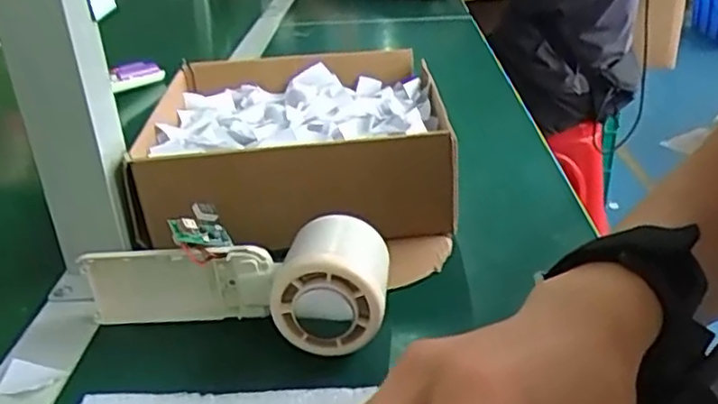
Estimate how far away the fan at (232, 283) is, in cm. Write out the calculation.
Edges: (95, 317), (390, 269)
True size ~ 16.0 cm
Apparent size = sqrt((390 - 95)**2 + (317 - 269)**2) = 299 px
Focal length ~ 680 px
Distance from the camera = focal length * true size / apparent size = 680 * 16.0 / 299 = 36.4 cm
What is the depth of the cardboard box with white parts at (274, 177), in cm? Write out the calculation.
Edges: (128, 163), (458, 163)
True size ~ 24.2 cm
Apparent size = 458 - 128 = 330 px
Distance from the camera = focal length * true size / apparent size = 680 * 24.2 / 330 = 49.9 cm
